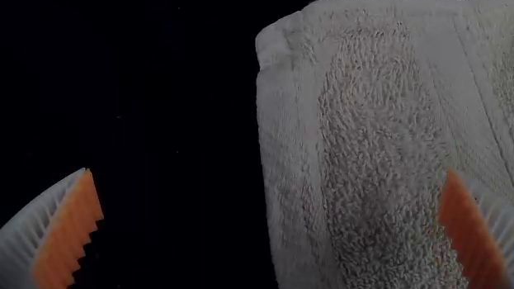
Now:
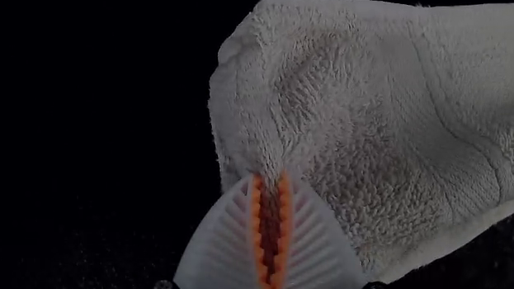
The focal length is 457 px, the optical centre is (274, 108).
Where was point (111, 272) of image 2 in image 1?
out of view
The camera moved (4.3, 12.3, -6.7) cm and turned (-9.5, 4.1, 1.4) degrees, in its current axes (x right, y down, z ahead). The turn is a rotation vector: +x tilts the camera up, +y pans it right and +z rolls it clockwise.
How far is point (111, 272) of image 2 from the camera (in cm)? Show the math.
Match in image 1: out of view, so can't triangulate
Depth by eye ≈ 15.3 cm
